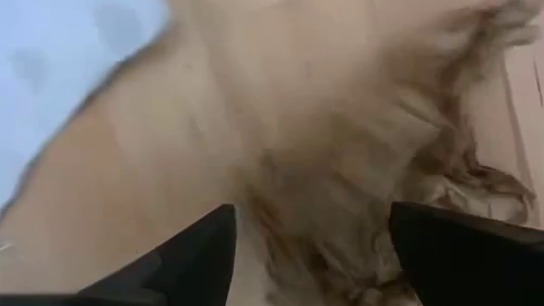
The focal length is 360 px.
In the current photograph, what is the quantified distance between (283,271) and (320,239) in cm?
1.7

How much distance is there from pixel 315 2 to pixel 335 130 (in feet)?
0.14

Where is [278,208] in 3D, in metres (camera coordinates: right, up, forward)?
(0.002, -0.018, 0.118)

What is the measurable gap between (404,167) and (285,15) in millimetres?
64

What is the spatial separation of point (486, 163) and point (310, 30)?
0.08 meters

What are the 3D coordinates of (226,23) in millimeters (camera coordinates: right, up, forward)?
(-14, 41, 112)

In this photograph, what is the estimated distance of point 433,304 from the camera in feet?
0.26

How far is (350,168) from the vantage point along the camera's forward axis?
11.8cm

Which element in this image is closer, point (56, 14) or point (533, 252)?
point (533, 252)

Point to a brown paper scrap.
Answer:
[387,197]

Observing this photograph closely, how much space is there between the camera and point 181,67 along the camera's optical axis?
0.365ft

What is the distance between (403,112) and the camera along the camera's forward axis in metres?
0.12

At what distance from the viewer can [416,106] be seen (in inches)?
4.71

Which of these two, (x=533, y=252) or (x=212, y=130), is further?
(x=212, y=130)

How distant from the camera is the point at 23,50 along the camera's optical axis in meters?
0.10

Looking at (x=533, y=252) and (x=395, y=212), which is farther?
(x=395, y=212)

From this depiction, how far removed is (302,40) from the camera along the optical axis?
114 millimetres

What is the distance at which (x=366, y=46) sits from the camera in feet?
0.38
